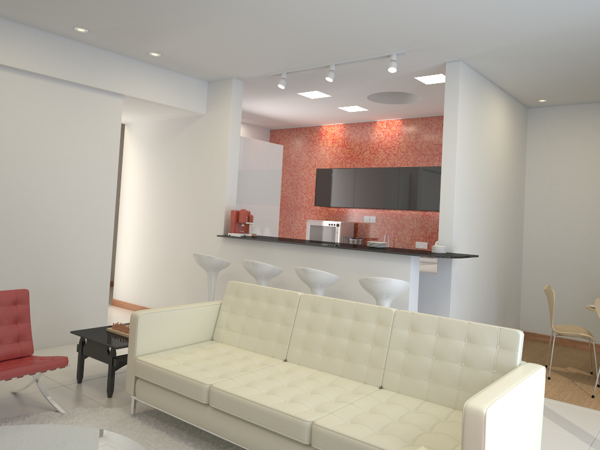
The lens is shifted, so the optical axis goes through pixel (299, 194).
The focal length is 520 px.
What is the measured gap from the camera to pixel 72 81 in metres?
5.40

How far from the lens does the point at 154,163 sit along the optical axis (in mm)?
7434

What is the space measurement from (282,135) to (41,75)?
5375 mm

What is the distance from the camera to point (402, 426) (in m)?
2.67

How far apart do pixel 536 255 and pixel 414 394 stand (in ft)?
15.5

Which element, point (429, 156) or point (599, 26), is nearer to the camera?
point (599, 26)

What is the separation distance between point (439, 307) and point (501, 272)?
1.63 meters

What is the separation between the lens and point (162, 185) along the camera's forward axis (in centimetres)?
728

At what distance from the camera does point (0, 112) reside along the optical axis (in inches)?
194

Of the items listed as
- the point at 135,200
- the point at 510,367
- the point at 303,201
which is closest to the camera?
the point at 510,367

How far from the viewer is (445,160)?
5.37 metres

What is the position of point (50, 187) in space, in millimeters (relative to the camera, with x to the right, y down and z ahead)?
(-2561, -67, 5317)

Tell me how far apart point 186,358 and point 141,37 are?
3.22 meters

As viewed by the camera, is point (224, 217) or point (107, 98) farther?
point (224, 217)

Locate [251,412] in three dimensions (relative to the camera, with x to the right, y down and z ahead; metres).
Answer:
(-0.27, 1.23, 2.92)

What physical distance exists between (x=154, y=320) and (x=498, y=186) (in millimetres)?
4448

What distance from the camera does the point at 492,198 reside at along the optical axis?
6.17 metres

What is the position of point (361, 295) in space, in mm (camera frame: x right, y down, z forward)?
(609, 1001, 5158)

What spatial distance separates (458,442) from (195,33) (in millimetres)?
4089

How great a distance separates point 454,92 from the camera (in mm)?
5360

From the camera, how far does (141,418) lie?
3.66 meters

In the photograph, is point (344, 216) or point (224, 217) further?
point (344, 216)

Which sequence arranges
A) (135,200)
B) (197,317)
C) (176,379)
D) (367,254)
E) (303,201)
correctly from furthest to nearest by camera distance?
1. (303,201)
2. (135,200)
3. (367,254)
4. (197,317)
5. (176,379)
